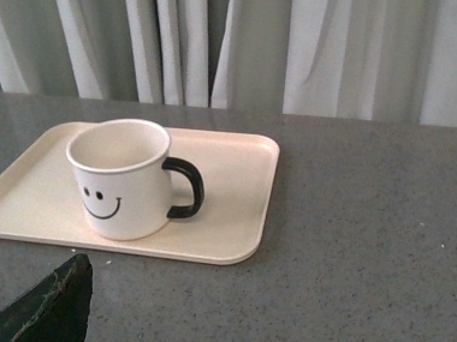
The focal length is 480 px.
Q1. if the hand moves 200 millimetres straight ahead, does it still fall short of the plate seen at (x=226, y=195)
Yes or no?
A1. Yes.

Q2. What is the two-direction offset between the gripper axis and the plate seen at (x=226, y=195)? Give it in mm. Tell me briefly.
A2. Go 37 millimetres to the left and 223 millimetres down.

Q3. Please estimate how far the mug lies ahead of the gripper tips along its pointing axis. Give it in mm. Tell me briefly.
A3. About 272 millimetres, forward only.

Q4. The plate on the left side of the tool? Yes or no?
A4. Yes.

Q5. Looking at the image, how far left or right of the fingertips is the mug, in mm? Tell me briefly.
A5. Approximately 122 millimetres to the left.

